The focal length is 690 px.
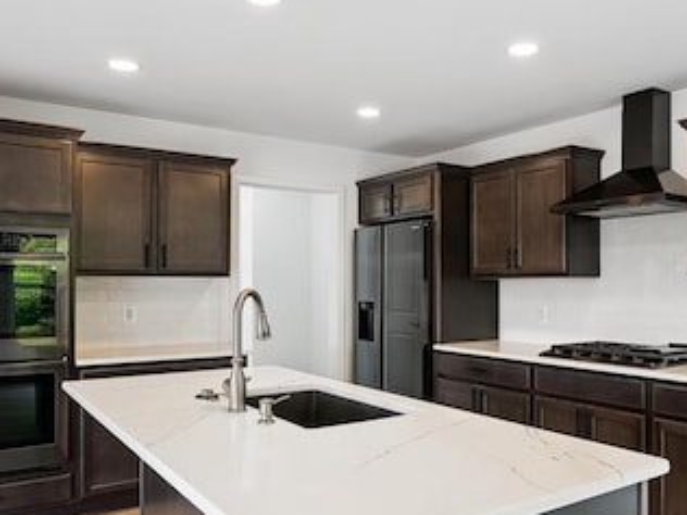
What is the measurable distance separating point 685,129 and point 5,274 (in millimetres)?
3653

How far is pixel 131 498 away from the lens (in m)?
4.18

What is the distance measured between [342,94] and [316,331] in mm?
3405

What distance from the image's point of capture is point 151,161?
459 centimetres

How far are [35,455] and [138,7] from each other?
2.41m

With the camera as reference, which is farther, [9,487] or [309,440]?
[9,487]

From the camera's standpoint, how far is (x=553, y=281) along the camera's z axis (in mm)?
4670

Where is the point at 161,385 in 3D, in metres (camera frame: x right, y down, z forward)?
(-0.74, 0.54, 2.89)

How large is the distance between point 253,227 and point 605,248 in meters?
3.91

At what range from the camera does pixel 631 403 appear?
3.27 metres

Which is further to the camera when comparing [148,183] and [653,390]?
[148,183]

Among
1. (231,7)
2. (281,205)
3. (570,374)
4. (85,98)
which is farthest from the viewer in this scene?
(281,205)

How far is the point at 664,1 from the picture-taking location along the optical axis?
275 centimetres

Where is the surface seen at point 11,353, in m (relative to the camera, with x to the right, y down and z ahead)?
(-1.74, 0.53, 3.83)

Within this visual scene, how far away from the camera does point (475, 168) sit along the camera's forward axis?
16.3 ft

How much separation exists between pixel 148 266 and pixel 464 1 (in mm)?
2637

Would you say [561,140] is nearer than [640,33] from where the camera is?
No

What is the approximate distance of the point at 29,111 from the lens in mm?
4549

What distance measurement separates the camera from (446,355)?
466cm

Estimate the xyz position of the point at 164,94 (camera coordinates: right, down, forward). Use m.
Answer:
(-1.03, -0.94, 4.32)

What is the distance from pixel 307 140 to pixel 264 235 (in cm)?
194

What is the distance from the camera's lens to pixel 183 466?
1617 millimetres

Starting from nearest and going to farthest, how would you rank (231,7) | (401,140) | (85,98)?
(231,7), (85,98), (401,140)
